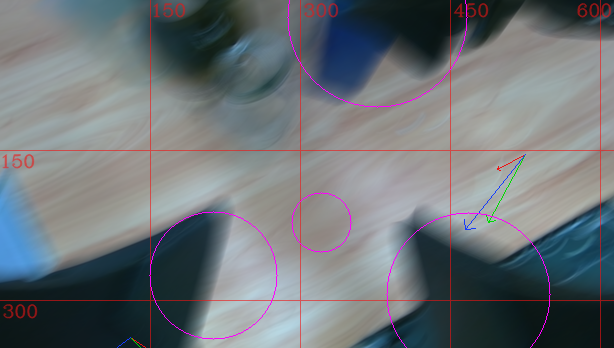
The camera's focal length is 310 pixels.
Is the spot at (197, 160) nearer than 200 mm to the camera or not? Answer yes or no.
No
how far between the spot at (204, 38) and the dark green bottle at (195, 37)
6 mm
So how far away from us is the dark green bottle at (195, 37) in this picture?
194 mm
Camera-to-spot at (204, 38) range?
197 mm
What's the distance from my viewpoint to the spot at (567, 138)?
459 mm
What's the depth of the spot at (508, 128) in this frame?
447 mm
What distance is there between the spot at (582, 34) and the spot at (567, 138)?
161 mm
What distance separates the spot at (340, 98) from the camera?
416 mm
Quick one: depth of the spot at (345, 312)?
408 mm
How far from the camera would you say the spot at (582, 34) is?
467 mm
